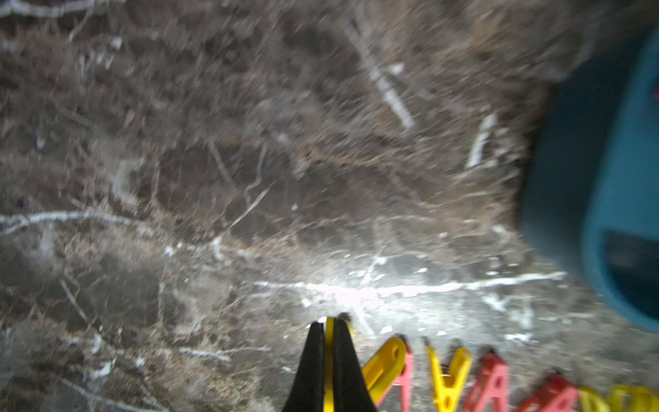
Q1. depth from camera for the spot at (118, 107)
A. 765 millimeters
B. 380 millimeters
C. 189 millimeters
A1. C.

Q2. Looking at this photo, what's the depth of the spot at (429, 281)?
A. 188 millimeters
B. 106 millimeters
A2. A.

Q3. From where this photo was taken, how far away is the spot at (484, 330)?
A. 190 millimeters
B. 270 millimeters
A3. A.

